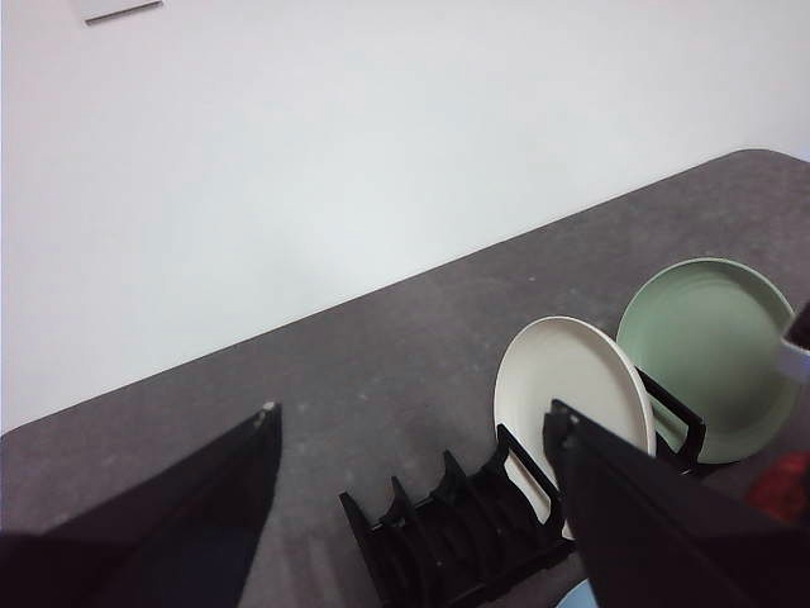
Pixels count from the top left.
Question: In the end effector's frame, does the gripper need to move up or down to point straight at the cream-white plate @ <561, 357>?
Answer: down

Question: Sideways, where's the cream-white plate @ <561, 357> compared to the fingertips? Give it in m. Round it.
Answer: 0.14 m right

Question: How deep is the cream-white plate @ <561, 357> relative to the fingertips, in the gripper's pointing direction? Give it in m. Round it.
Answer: about 0.39 m

